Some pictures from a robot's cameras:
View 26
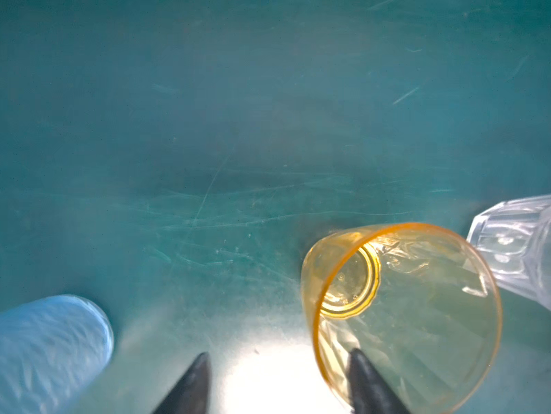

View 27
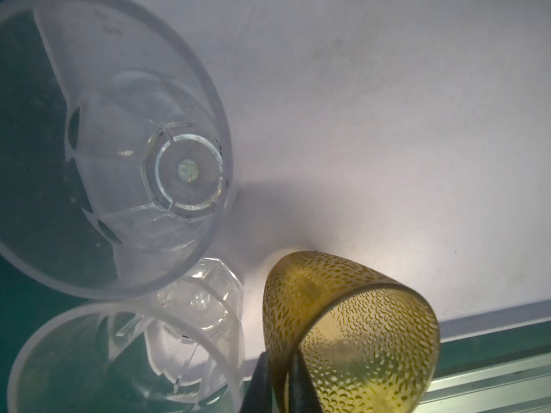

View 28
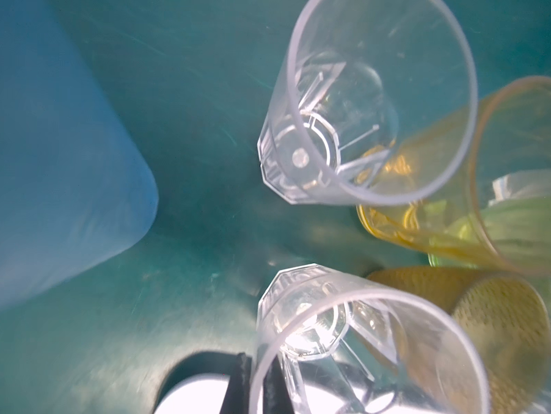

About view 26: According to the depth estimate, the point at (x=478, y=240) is 18.0 centimeters from the camera.
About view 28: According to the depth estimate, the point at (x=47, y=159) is 13.2 centimeters from the camera.
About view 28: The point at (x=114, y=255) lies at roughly 13.9 centimeters from the camera.
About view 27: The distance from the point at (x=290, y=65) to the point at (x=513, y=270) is 20.8 centimeters.
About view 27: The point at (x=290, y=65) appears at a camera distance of 14.9 centimeters.
